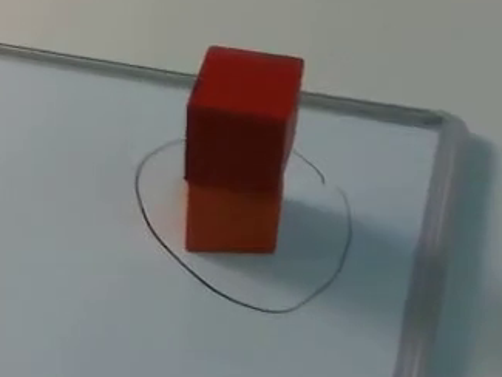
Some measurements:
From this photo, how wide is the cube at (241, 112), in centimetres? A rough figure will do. 5
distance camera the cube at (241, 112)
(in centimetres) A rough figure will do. 44
